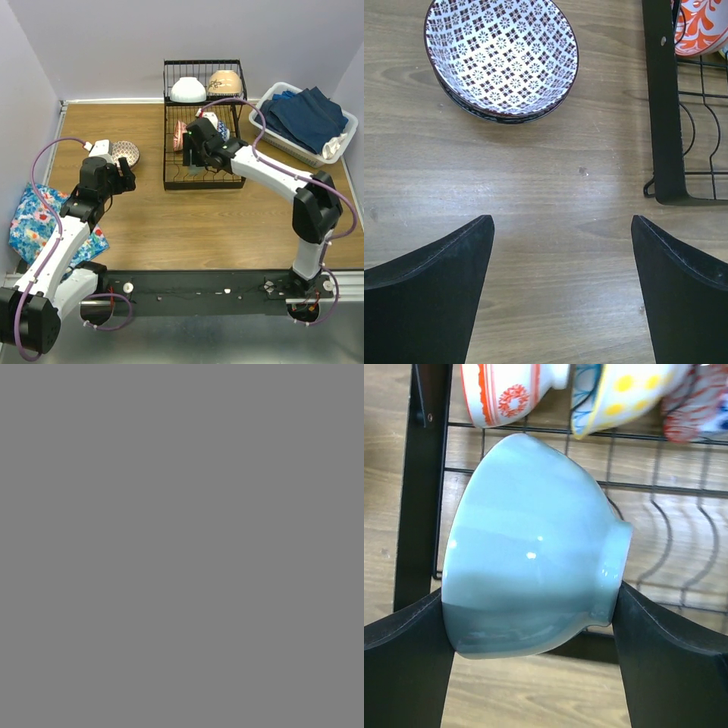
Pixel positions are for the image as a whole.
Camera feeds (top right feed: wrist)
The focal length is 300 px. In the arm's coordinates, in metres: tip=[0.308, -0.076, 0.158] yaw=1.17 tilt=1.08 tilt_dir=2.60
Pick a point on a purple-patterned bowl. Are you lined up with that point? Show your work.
Purple-patterned bowl: at (501, 57)
Where the gripper would land, going straight down: (530, 232)
Offset right in the image ≈ -0.035 m
Offset up in the image ≈ 0.160 m
Image right, in the arm's axes = (cos(yaw), sin(yaw)) = (cos(1.17), sin(1.17)) = (0.390, 0.921)
Image up, in the arm's axes = (-sin(yaw), cos(yaw)) = (-0.921, 0.390)
Move = offset right × image right + offset up × image up = -0.035 × (0.390, 0.921) + 0.160 × (-0.921, 0.390) = (-0.161, 0.030) m
Target = tip + move = (0.308, -0.076) + (-0.161, 0.030) = (0.147, -0.046) m
Distance to move = √((-0.161)² + 0.030²) = 0.164 m
Lined up (within 0.02 m)? 0.164 ≥ 0.02, so no
